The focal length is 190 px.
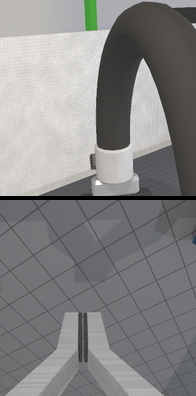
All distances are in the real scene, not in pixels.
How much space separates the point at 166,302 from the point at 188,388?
121 millimetres

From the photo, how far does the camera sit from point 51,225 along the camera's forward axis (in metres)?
0.105

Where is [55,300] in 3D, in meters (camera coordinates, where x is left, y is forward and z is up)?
(0.030, 0.133, -0.002)

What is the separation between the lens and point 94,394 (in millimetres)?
203

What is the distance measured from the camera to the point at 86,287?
130 millimetres

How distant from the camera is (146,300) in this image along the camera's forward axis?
14.0 centimetres

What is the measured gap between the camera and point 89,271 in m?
0.123

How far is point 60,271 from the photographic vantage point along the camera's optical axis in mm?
121

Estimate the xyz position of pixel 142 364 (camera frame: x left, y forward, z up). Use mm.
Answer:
(-40, 180, -60)

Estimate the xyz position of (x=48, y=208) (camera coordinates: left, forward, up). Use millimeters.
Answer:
(26, 100, 47)

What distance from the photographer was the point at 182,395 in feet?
0.707

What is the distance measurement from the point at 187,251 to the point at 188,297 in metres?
0.035

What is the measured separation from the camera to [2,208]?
0.321 ft

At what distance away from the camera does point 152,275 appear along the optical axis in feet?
0.423
